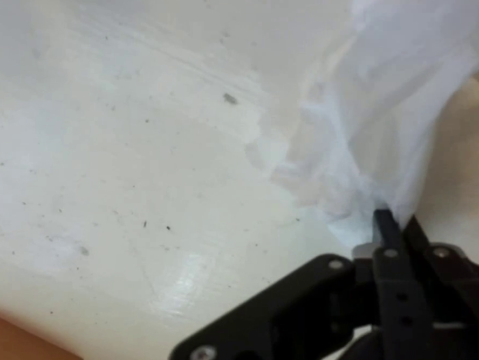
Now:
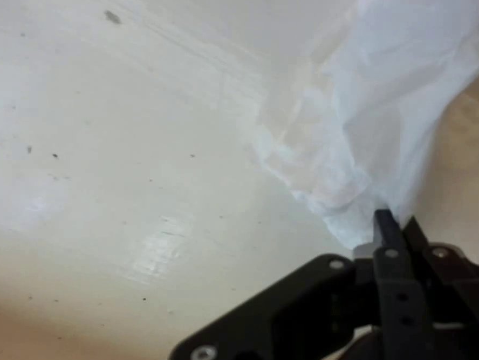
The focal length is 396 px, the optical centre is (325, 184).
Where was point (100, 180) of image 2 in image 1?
[209, 247]
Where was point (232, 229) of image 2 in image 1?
hidden
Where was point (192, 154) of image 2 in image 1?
[297, 218]
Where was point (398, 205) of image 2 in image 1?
moved
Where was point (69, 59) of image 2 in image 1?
[188, 139]
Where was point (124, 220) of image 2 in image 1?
[228, 284]
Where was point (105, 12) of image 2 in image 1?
[225, 94]
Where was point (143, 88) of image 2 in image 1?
[255, 161]
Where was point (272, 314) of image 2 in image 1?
on the gripper
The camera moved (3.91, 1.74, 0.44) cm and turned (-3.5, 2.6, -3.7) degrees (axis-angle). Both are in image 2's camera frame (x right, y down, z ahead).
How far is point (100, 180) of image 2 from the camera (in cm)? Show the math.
Same point in image 1: (209, 247)
Lens distortion: small
Without the rotation = (209, 247) rotated by (3.5, -2.6, 3.7) degrees = (187, 215)
Disparity in x = 187 - 100 = 87 px
Pixels from centre = 187 - 325 = -138 px
Depth = (focal length * move right - pixels from centre * move ahead) / disparity = (396 * 3.91 - (-138) * 0.44) / 87 = (1548.36 - (-60.72)) / 87 = 1609.08 / 87 = 18.5 cm
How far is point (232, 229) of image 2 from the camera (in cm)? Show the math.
Same point in image 1: hidden, so can't triangulate
Depth: about 20.4 cm
